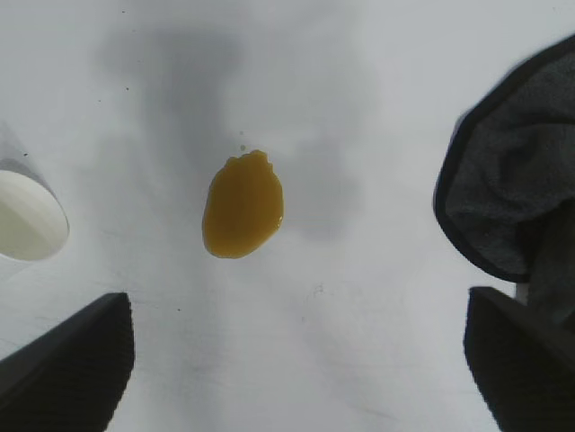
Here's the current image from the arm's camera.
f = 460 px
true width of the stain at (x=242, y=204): 2.1 in
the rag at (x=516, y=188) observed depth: 9.5 in
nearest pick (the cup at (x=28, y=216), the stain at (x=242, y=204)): The stain
